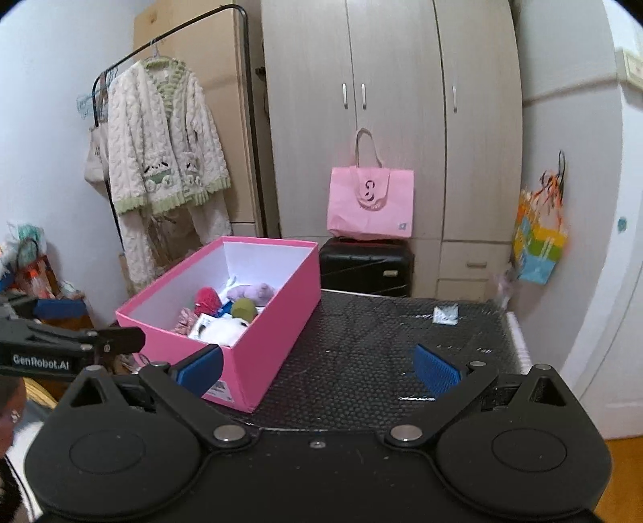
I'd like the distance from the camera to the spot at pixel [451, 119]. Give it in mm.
954 millimeters
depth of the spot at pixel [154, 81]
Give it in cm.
85.7 centimeters
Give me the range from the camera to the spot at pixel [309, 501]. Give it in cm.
4.0 centimeters
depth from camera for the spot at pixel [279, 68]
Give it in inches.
38.8 inches
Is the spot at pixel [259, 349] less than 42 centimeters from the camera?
yes
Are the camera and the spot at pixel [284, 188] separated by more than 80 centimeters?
yes
